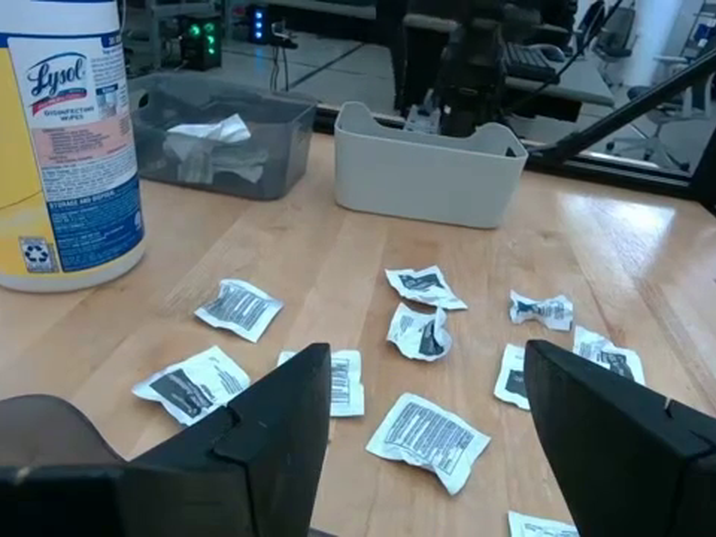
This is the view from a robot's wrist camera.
Question: How big is the depth gap between pixel <316, 261> and pixel <87, 245>? Tell me briefly.
Answer: Pixel <316, 261> sits 8.2 centimetres further back.

Question: Need the farther of pixel <364, 284> and pixel <218, 475> from the camera. Tell me briefly.
Answer: It's pixel <364, 284>.

Question: Can you see whether pixel <566, 118> or pixel <458, 270> is farther from the camera? Tell me briefly.
Answer: Pixel <566, 118> sits farther back.

